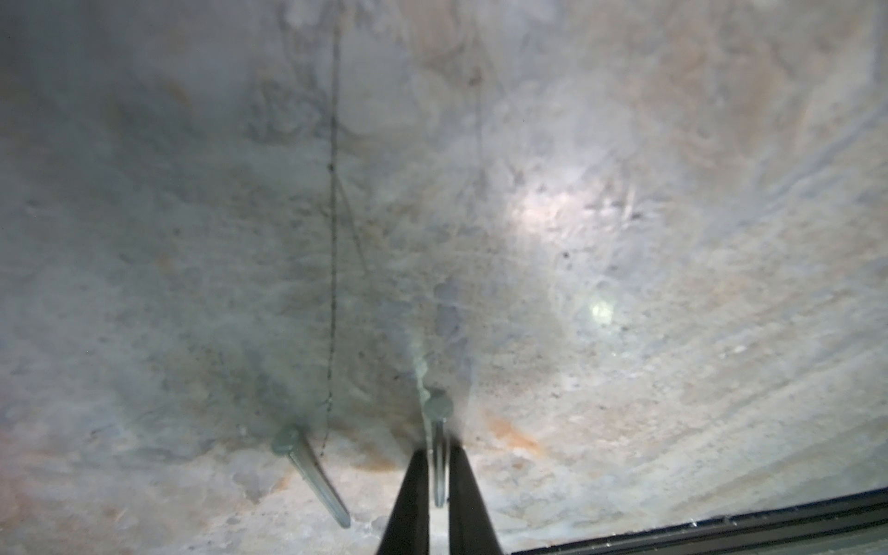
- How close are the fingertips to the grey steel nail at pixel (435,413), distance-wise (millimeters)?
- About 24 mm.
